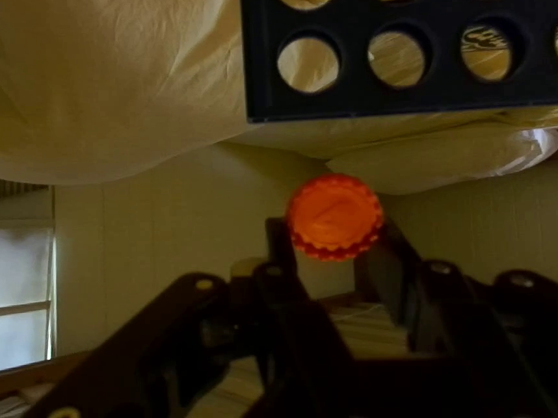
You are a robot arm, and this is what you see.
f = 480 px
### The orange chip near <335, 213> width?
Roughly 32 mm.

